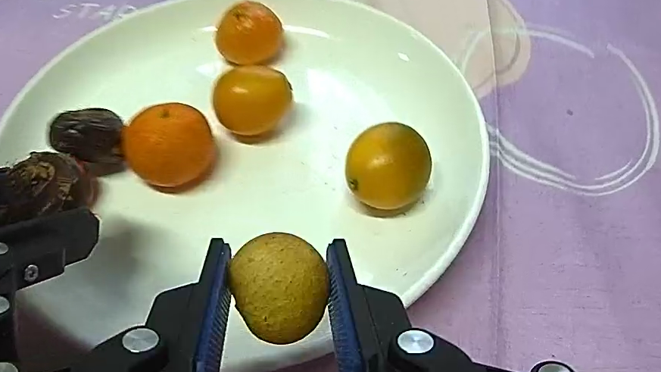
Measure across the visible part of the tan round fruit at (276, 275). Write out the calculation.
Physical size ≈ 2.7 cm
Edge pixels: (262, 234), (300, 341)
Size in the image = √((300 - 262)² + (341 - 234)²) = 114 px
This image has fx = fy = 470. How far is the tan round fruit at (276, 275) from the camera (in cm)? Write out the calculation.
Depth = focal length · physical size / size in the image = 470 · 2.7 / 114 = 11.1 cm
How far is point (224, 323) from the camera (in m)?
0.10
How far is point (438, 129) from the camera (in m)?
0.23
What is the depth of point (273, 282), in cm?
10.2
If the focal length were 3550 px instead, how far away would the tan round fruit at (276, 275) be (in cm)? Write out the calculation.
Depth = focal length · physical size / size in the image = 3550 · 2.7 / 114 = 84.1 cm
